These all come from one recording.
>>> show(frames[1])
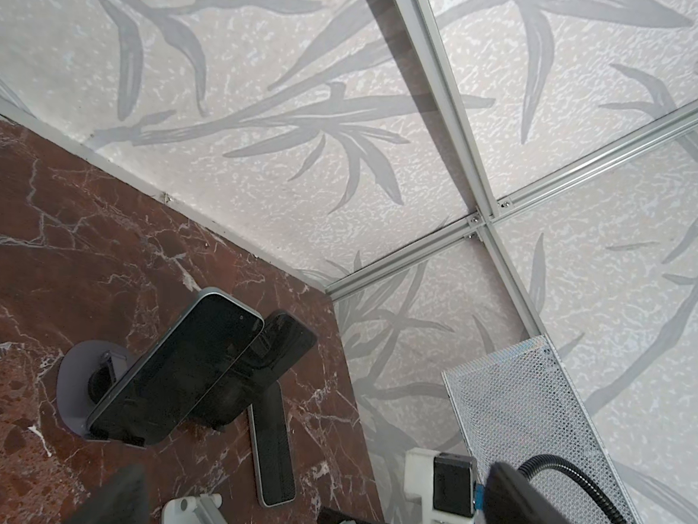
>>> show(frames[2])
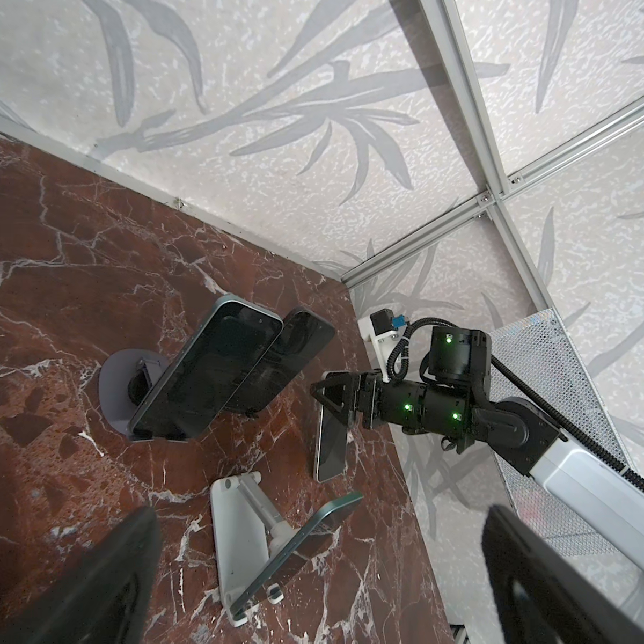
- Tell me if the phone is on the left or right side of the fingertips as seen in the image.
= left
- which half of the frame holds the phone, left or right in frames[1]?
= left
